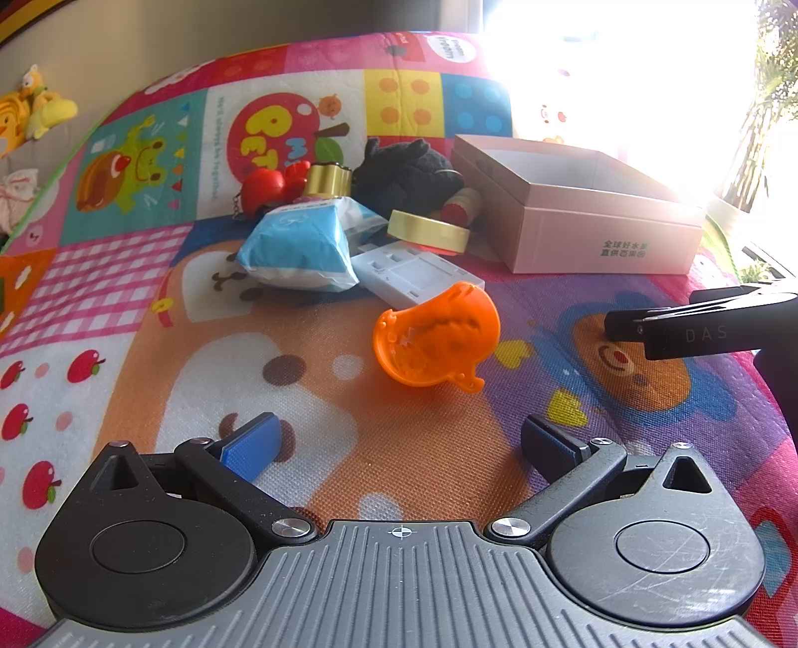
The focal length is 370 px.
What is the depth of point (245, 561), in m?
0.049
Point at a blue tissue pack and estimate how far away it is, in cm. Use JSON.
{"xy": [295, 249], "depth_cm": 20.3}
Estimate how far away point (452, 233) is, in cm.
24.4
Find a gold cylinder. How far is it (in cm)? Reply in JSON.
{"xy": [327, 180], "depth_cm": 28.6}
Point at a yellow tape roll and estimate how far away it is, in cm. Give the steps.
Position in the image: (429, 231)
Edge pixels: (389, 222), (467, 242)
Apparent size = √((467 − 389)² + (242 − 222)²) = 81 px
True size ≈ 5.6 cm
Distance = focal length × true size ÷ apparent size = 370 × 5.6 ÷ 81 = 25.6 cm
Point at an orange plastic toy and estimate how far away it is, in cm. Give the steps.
Position in the image: (437, 334)
Edge pixels: (374, 326), (498, 341)
Apparent size = √((498 − 374)² + (341 − 326)²) = 125 px
True size ≈ 5.6 cm
Distance = focal length × true size ÷ apparent size = 370 × 5.6 ÷ 125 = 16.6 cm
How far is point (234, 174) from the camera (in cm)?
36.8
